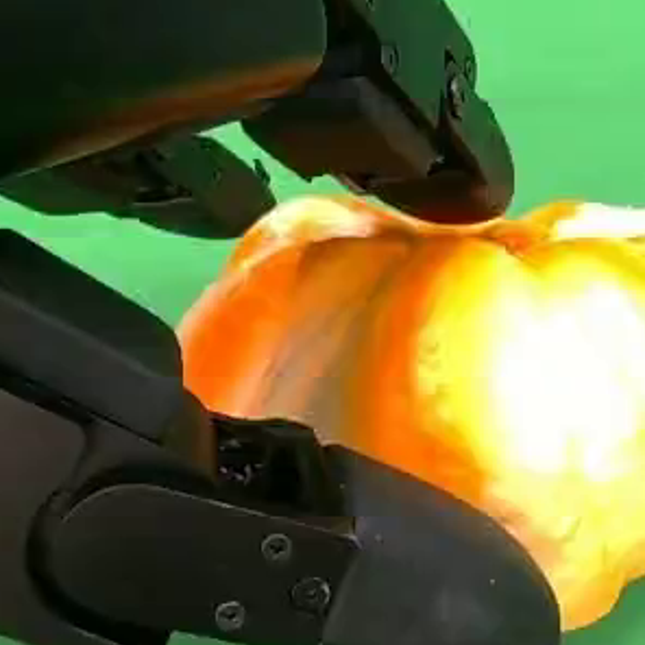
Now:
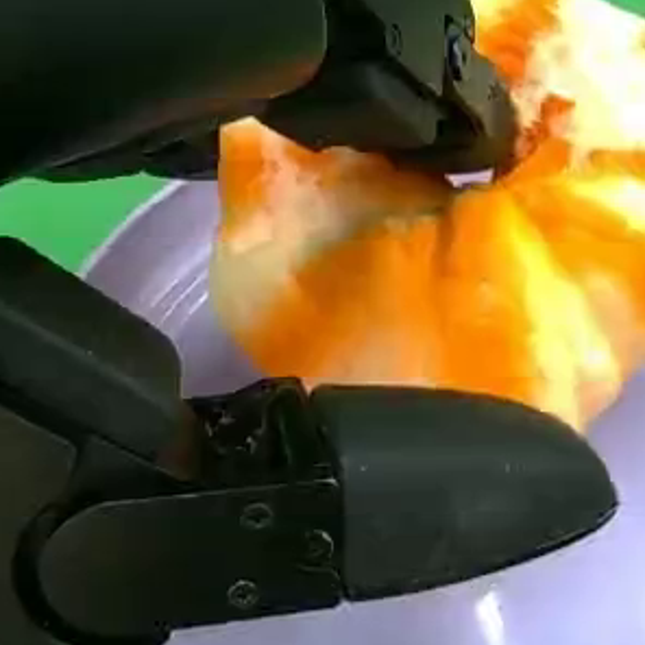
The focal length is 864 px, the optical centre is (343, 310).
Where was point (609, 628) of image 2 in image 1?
out of view
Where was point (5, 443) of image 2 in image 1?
on the gripper
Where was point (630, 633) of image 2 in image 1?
out of view
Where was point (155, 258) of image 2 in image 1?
out of view
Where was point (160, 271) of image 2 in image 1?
out of view
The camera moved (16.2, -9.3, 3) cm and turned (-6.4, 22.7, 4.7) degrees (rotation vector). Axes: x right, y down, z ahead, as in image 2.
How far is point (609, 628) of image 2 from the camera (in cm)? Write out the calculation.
In image 1: out of view, so can't triangulate
Depth by eye ≈ 18.2 cm
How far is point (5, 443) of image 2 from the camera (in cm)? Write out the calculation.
In image 1: it moves with the camera, so can't triangulate
Depth by eye ≈ 8.1 cm
